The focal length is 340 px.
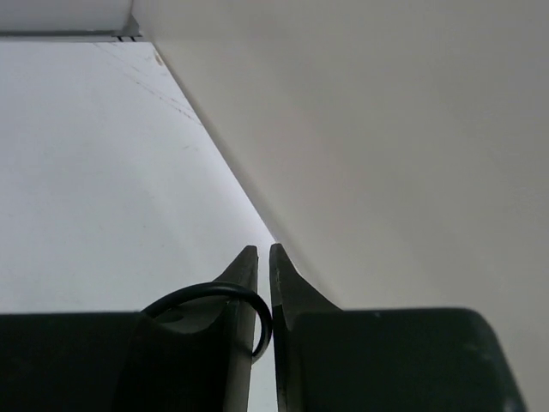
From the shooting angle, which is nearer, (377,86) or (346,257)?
(377,86)

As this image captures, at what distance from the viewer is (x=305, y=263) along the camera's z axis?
0.652m

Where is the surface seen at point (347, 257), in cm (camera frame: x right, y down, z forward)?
(12.1, 8.3, 57.3)

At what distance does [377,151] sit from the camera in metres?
0.467

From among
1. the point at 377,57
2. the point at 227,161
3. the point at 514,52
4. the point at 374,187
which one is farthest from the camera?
the point at 227,161

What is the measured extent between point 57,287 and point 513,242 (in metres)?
0.576

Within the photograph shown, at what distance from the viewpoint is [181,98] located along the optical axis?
723 mm

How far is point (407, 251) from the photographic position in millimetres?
487

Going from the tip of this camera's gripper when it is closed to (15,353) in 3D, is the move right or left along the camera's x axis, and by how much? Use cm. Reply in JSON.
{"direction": "left", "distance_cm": 1.9}

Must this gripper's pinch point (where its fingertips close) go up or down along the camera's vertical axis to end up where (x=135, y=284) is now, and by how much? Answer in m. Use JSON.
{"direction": "down", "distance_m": 0.093}

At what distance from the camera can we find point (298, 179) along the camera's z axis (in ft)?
1.946

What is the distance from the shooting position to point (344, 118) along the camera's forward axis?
48.7 cm

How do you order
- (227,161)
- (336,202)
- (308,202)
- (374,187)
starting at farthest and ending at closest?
(227,161), (308,202), (336,202), (374,187)

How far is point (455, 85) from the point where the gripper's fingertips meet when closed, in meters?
0.343

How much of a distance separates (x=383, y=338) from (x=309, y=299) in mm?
55

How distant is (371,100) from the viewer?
1.472 ft

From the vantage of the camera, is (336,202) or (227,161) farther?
(227,161)

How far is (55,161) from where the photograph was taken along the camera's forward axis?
1.747ft

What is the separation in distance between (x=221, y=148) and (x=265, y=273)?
2.039 feet

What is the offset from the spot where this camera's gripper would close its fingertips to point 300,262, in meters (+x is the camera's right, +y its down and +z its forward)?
(0.053, 0.085, 0.512)

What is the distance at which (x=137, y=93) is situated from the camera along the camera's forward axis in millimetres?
675

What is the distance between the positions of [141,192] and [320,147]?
1.018ft

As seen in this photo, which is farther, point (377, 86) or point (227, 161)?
point (227, 161)

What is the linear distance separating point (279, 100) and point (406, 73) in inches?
8.53

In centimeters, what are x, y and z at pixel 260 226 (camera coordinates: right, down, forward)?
(-3.1, 3.4, 66.0)

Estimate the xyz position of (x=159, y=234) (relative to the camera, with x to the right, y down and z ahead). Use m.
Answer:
(-0.192, 0.043, 0.555)

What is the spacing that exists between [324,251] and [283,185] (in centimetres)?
14.1
